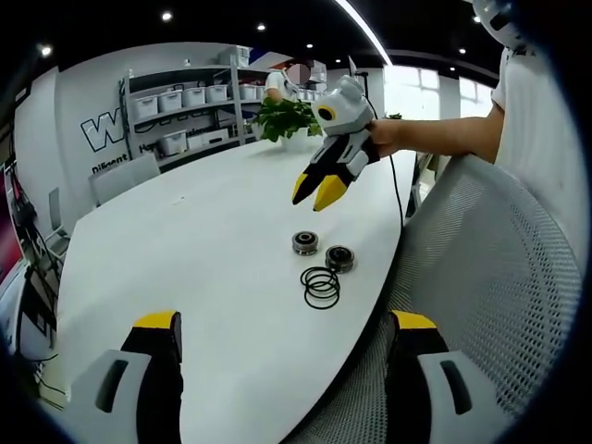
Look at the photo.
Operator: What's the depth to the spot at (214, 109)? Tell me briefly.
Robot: In this image, the depth of the spot at (214, 109) is roughly 235.2cm.
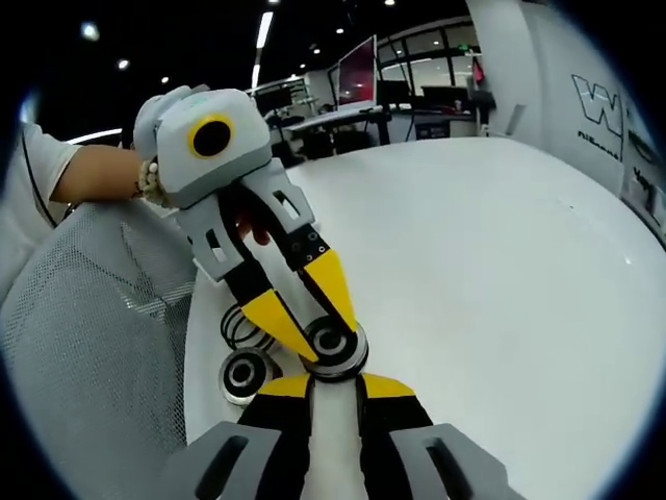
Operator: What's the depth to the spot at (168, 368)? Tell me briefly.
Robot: In this image, the depth of the spot at (168, 368) is roughly 15.0cm.
